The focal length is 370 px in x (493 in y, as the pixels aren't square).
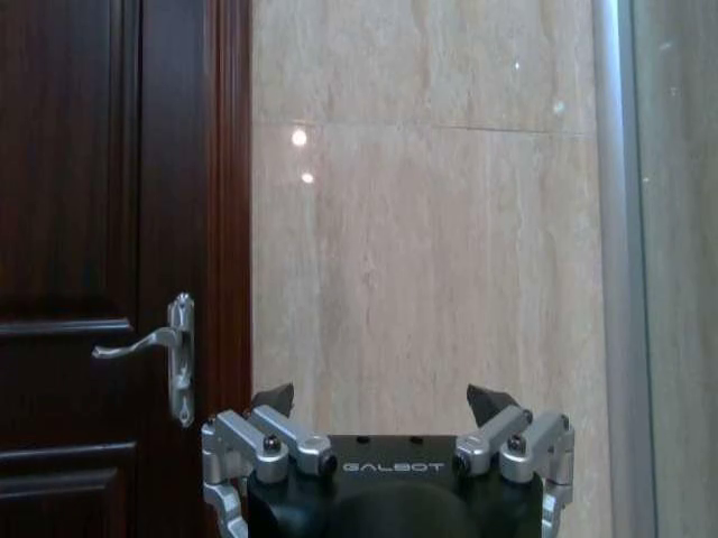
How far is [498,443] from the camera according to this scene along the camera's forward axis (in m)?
0.133

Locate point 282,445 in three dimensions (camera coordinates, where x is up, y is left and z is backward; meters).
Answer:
(-0.046, 0.029, -0.130)

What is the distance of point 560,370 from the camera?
1.701 ft

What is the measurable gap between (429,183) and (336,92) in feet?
0.528

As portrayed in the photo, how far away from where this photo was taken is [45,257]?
1.738 ft

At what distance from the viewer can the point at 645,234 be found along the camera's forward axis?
0.500 meters

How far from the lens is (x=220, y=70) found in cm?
46.4

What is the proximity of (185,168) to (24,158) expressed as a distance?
0.754ft

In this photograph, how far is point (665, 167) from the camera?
492mm

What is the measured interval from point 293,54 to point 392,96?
14.3 cm

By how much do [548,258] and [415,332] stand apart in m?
0.216

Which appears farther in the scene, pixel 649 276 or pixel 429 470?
pixel 649 276

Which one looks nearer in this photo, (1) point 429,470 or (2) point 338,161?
(1) point 429,470

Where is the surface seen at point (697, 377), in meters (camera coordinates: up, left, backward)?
(-0.116, -0.514, -0.550)

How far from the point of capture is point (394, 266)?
49.7 centimetres

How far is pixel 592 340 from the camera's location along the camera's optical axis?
0.528m

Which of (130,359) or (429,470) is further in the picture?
(130,359)

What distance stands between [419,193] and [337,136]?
12.8 cm

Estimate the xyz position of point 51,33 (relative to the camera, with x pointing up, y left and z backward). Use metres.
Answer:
(0.278, 0.475, -0.545)

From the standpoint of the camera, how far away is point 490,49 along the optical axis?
533 mm

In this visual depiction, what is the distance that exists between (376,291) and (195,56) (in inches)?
16.00
